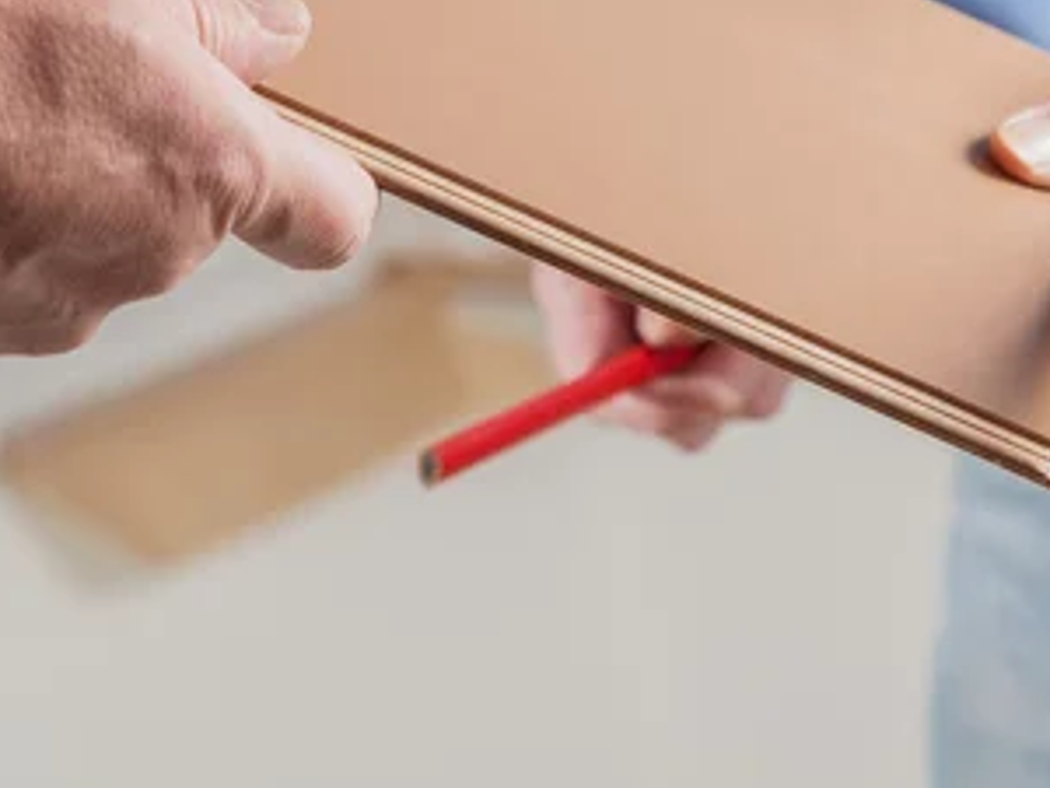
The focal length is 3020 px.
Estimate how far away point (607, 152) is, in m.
0.830
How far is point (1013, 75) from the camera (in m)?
0.894
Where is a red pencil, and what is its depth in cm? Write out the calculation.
Position in the image: (551, 408)
Edges: (418, 471), (698, 344)
Span in pixels = √((698 − 418)² + (471 − 344)²) = 307 px
True span ≈ 9.5 cm
Depth = focal length × true span ÷ span in pixels = 3020 × 9.5 ÷ 307 = 93.5 cm
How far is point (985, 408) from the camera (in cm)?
81.7
